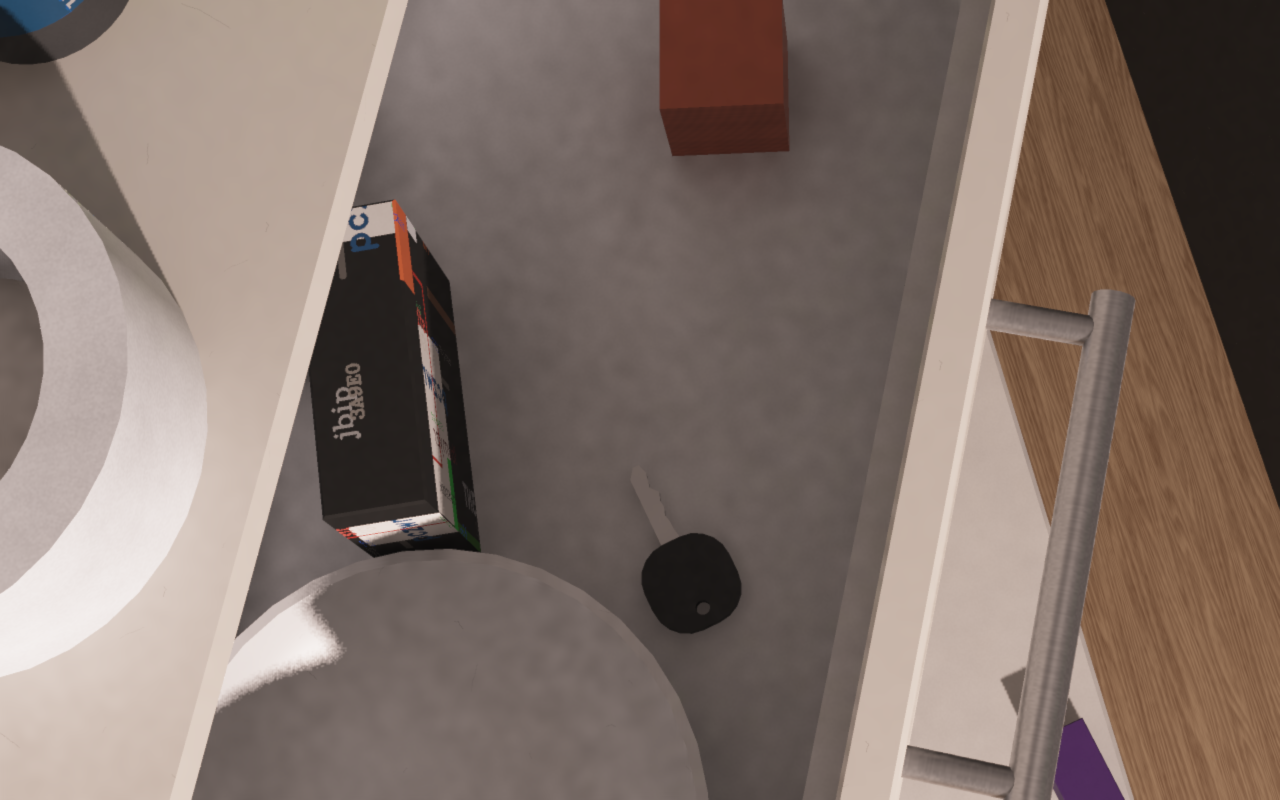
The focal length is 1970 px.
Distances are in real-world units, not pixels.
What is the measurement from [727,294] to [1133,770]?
126.4cm

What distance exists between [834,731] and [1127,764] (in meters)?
1.358

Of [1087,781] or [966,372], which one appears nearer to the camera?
[966,372]

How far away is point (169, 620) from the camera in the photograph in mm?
427

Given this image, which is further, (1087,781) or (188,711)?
(1087,781)

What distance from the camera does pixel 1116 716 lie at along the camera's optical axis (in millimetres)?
1734

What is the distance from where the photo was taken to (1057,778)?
79.6cm

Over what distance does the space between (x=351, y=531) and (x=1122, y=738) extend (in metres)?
1.335

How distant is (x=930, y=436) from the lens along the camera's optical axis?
43.3cm

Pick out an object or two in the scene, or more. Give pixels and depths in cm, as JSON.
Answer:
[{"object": "box", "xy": [391, 395], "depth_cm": 50.7}]

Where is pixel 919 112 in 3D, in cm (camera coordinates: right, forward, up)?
(8.3, 58.4, 8.5)

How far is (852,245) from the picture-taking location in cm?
57.5

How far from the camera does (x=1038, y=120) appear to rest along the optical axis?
188.8 centimetres

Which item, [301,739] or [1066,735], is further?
[1066,735]

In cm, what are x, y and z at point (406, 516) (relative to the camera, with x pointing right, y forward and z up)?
(-6.0, 50.9, -3.0)

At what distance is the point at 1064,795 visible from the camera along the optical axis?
794 mm

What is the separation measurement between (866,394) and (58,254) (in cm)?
24.6

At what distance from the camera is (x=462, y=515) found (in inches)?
21.41
